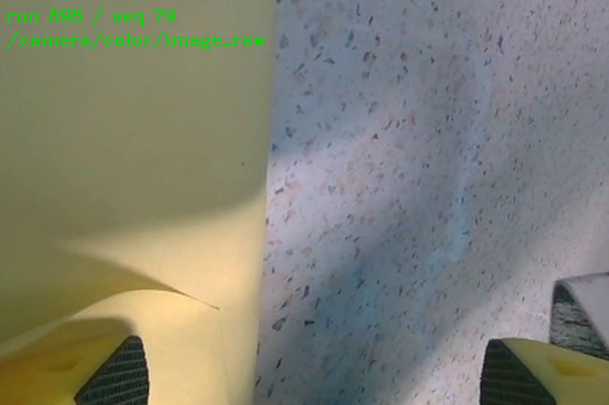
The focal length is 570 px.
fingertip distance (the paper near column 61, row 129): 5.4 centimeters
